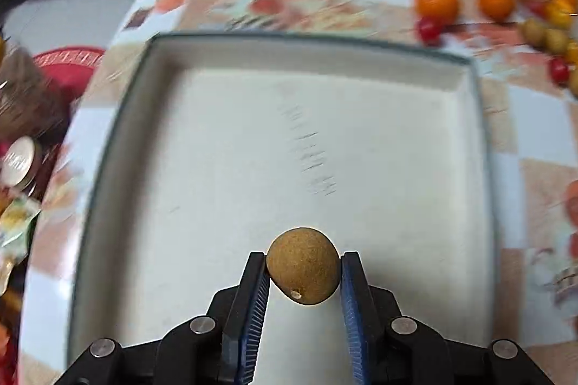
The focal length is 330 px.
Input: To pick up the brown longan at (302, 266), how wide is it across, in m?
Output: Around 0.03 meters, I'd say.
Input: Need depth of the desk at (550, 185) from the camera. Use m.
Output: Close to 0.19 meters.
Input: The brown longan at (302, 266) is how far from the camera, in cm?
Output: Approximately 11 centimeters.
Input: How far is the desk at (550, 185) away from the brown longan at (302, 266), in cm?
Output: Approximately 19 centimeters.
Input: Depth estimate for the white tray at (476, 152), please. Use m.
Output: The camera is 0.17 meters from the white tray at (476, 152).
